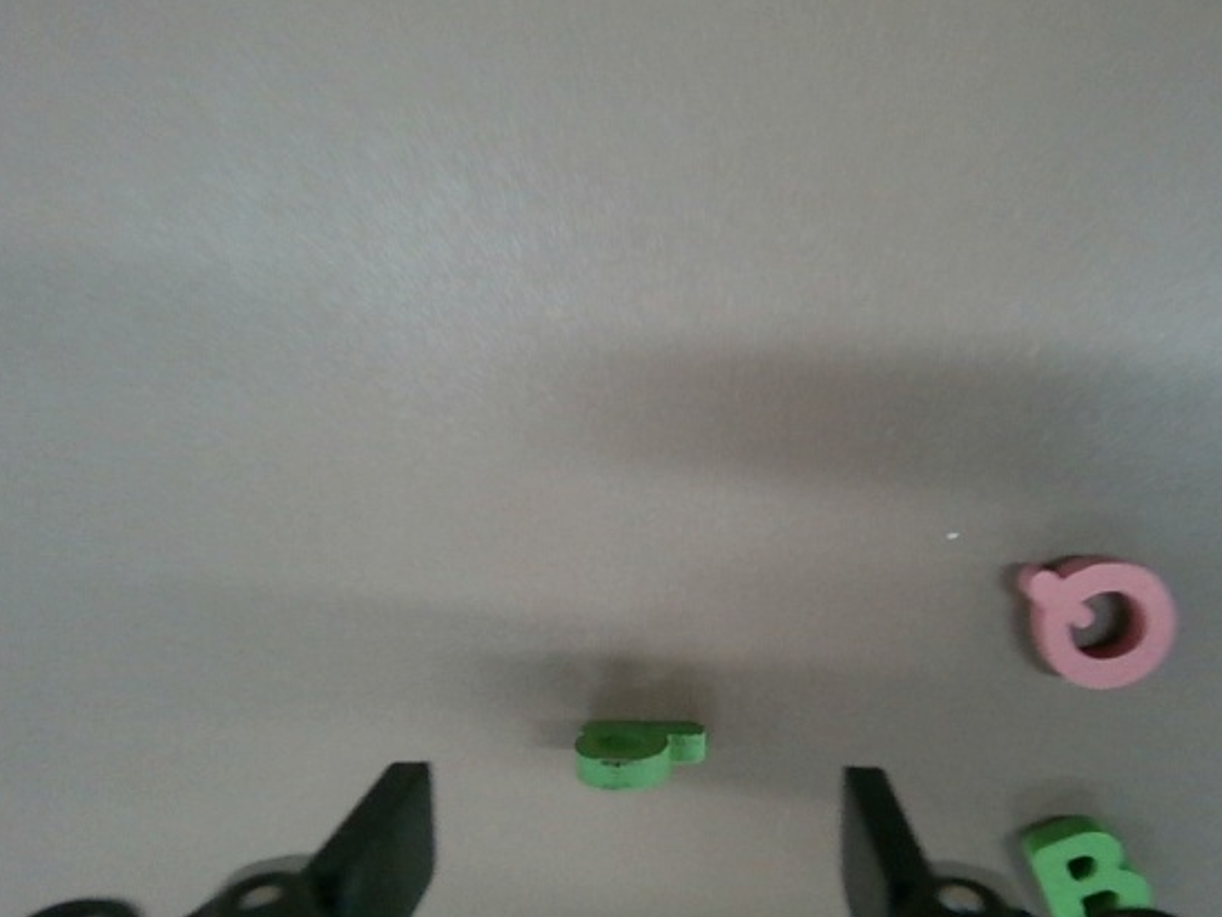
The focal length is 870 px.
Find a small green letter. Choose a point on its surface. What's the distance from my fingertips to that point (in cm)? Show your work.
Where the fingertips would meet: at (635, 829), depth ≈ 16.4 cm
Small green letter: at (1087, 877), depth ≈ 22.6 cm
Forward = object depth - fingertip depth = 22.6 - 16.4 = 6.2 cm
Right of the fingertips ≈ 11.5 cm
Down from the fingertips ≈ 3.7 cm
Total distance = sqrt(forward^2 + right^2 + down^2) = sqrt(6.2^2 + 11.5^2 + 3.7^2) = 13.6 cm
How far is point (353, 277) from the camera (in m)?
0.209
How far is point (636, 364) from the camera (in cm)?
21.1
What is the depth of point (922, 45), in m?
0.196
